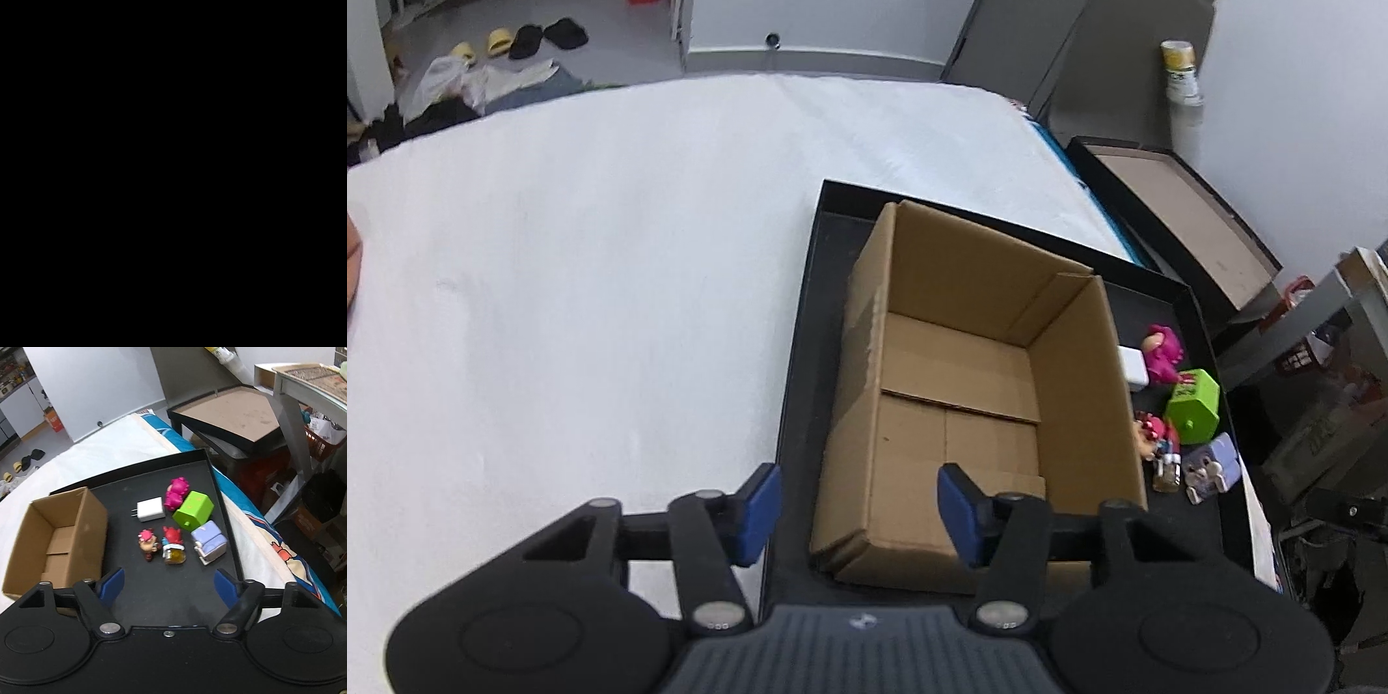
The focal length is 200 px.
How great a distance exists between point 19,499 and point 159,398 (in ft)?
4.881

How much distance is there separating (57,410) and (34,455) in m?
0.680

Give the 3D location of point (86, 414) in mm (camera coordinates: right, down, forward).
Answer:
(-704, -869, 1353)

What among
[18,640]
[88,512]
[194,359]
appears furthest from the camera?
[194,359]

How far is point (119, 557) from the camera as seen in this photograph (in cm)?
35.0

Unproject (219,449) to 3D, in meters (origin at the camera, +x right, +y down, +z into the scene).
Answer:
(0.126, -0.192, 0.507)

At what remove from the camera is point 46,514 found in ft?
1.200

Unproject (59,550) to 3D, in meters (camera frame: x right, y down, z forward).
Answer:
(-0.241, 0.064, 0.370)

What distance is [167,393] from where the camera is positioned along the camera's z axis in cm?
67.3

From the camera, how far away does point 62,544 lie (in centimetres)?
37.9

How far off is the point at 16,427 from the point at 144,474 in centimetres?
277.9

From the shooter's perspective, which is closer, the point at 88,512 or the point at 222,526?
the point at 88,512

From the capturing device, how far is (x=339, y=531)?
0.686 metres

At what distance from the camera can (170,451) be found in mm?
478

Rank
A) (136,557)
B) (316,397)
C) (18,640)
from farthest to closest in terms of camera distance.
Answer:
1. (136,557)
2. (316,397)
3. (18,640)

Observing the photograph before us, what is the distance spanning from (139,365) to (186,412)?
3.580 feet

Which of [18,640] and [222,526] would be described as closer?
[18,640]

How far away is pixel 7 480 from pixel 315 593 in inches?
95.41

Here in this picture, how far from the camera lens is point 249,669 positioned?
38 mm

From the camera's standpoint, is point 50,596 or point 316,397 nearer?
point 50,596

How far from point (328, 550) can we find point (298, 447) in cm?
62.3

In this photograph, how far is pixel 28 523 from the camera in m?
0.329

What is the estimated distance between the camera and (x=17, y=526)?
478 millimetres
